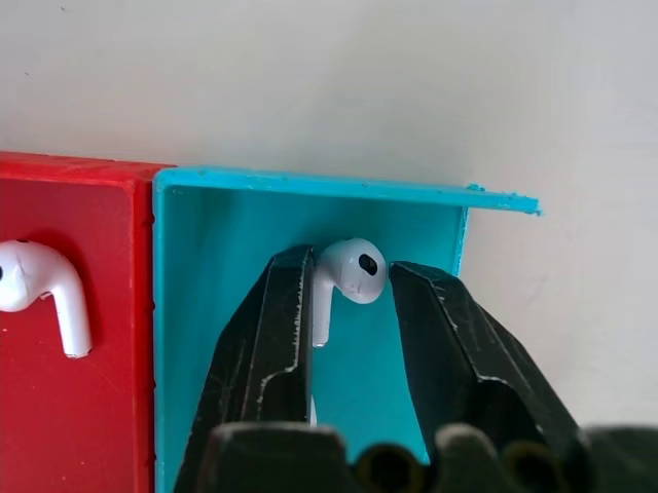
**Compute the depth of the point at 299,312 in camera coordinates.**
6.7 centimeters

**how far away is the point at 352,22 from the camera in this shot**
9.8 centimeters

**What is the distance between the camera and the point at 344,34?**
9.8 centimeters

**Straight-line distance, the point at 288,75 to the point at 36,51?**
5.6 centimeters

**What's the straight distance from the point at 64,51 over to the point at 450,229?**
10.1 centimeters

**Where along the depth axis is the point at 288,75, counting from the camera?**
9.8 centimeters

**What's the z-distance of the point at 64,51 from the camera?**
9.0 centimeters

**Need depth of the point at 36,51 from the camera.**
8.9 centimeters

